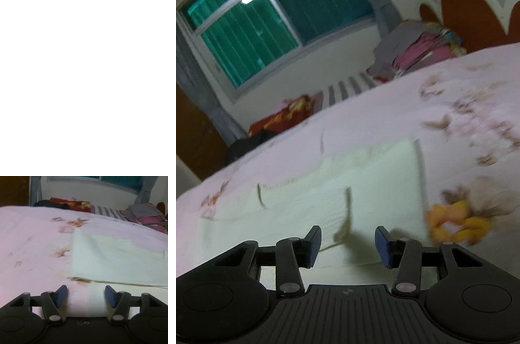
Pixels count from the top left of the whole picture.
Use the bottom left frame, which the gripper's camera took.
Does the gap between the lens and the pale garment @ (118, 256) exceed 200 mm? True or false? true
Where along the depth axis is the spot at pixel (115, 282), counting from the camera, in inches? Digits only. 7.5
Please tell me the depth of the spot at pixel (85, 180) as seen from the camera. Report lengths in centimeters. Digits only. 142.0
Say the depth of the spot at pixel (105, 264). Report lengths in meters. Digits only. 0.221
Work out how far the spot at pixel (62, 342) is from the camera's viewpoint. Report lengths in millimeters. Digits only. 40
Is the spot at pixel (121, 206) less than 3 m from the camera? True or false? true
